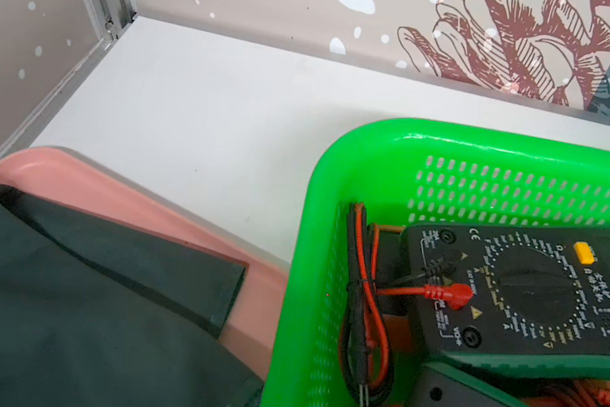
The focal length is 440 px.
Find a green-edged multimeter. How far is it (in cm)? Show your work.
Pixel: (586, 305)
Edge pixels: (563, 376), (565, 227)
Size in the image = sqrt((565 - 563)^2 + (376 - 227)^2) = 149 px
Real size: about 8.2 cm
Depth = focal length * real size / size in the image = 440 * 8.2 / 149 = 24.2 cm
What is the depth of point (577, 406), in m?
0.224
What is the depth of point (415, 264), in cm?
24.2
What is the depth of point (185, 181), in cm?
36.4
